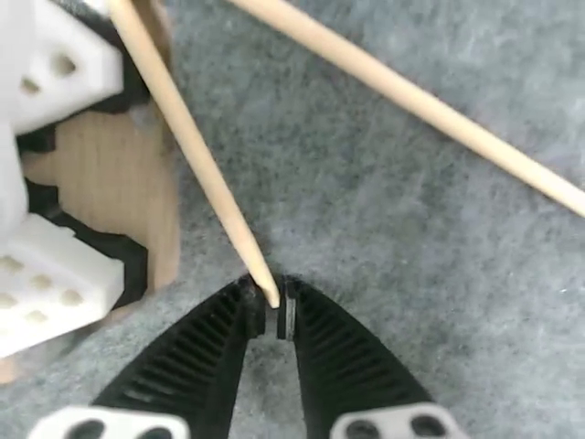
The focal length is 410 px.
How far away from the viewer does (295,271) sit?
0.448 ft

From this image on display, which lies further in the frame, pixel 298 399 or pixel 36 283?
pixel 298 399

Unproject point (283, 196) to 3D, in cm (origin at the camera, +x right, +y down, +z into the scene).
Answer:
(-0.1, -0.6, 13.0)

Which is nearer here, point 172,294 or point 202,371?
point 202,371

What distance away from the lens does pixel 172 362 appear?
0.090 m

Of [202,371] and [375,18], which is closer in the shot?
[202,371]

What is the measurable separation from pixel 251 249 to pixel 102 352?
6.6 cm

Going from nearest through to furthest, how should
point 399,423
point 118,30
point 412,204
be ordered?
point 399,423, point 118,30, point 412,204

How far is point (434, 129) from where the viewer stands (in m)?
0.126

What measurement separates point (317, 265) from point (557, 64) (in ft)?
0.309

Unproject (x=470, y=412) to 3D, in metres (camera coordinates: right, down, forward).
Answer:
(0.068, 0.074, 0.157)

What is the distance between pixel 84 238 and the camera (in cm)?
12.5

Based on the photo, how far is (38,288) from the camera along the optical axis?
4.48 inches

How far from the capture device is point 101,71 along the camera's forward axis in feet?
0.338

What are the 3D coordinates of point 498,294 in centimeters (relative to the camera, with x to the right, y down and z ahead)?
(7.2, 2.7, 14.3)

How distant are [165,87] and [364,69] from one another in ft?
0.179

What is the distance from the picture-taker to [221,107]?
0.121 meters

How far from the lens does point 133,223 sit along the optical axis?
13.0 cm

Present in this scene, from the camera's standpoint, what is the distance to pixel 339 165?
0.418 feet

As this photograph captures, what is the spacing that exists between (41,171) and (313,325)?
91 mm

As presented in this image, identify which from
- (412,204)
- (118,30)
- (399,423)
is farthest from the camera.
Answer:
(412,204)

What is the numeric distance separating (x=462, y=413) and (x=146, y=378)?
0.410 feet

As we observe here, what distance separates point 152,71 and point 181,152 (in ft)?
0.081
